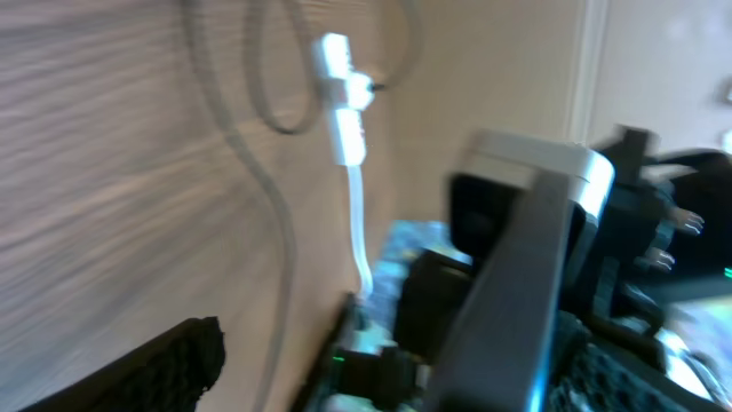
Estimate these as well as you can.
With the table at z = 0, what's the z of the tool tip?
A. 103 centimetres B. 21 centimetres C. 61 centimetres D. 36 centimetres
B.
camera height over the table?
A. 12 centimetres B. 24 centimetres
B.
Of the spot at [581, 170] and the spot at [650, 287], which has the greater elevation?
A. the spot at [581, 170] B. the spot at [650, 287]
B.
